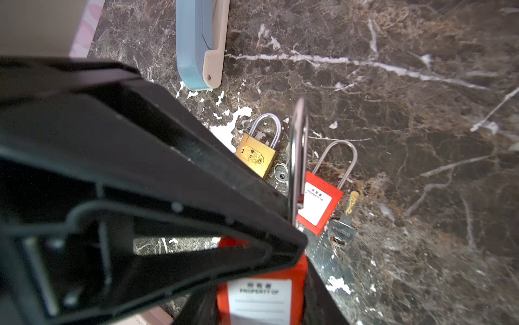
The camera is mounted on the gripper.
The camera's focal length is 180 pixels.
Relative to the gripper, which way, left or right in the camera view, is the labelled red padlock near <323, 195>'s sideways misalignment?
right
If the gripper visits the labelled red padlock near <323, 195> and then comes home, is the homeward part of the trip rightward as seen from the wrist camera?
no
